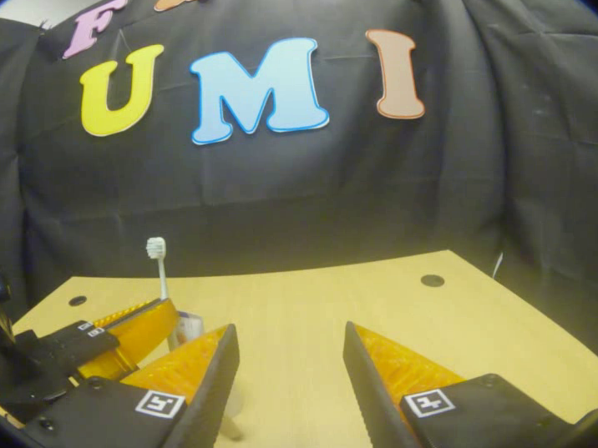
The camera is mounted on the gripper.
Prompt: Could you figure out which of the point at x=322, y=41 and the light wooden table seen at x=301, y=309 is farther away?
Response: the point at x=322, y=41

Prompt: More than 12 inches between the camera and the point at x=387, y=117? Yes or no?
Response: yes

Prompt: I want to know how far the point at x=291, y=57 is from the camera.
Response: roughly 23.2 inches

